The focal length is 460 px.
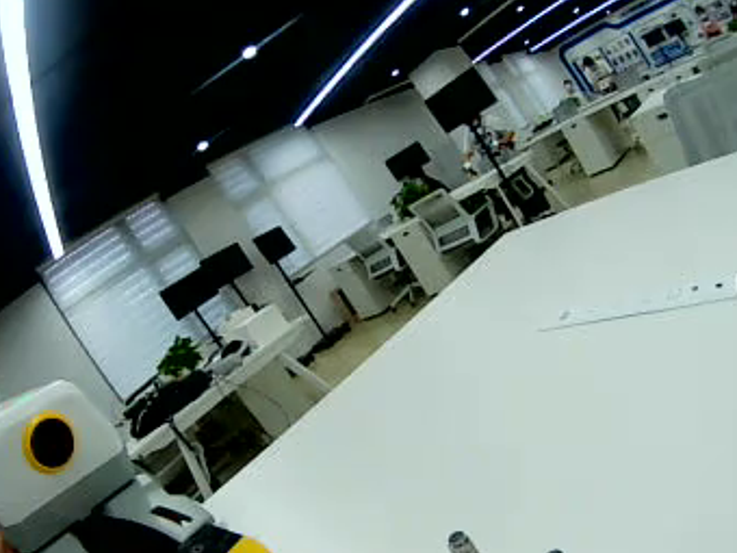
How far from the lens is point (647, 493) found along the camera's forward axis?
0.253m

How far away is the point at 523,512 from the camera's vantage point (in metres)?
0.313

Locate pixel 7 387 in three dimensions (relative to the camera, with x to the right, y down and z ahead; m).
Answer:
(-3.635, 0.959, 3.460)

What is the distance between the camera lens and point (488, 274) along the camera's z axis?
1.037 meters

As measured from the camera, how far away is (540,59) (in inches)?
251.03

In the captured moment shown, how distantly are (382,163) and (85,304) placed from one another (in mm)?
4203

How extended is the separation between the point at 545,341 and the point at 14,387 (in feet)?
16.010

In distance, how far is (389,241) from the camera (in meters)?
4.534

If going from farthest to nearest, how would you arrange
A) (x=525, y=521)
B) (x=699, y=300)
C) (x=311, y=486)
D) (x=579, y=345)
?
(x=311, y=486) > (x=579, y=345) > (x=699, y=300) > (x=525, y=521)

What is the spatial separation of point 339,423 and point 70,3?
9.027 feet

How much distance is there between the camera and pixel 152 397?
216.6 centimetres

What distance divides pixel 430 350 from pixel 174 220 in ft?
15.418

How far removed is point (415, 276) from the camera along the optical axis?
4.692 m

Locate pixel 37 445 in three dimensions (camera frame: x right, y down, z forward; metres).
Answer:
(-0.142, 0.067, 0.149)

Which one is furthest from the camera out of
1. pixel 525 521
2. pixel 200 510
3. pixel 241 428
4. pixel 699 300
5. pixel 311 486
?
pixel 241 428

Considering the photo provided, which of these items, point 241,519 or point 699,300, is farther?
point 241,519

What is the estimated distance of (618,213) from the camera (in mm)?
859

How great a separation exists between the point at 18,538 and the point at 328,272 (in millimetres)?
5301

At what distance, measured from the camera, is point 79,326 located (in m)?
4.021

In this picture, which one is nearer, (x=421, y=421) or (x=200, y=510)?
(x=200, y=510)

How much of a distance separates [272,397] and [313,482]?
7.891 ft

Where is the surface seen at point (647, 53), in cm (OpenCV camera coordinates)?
(443.5, -375.3, 567.0)
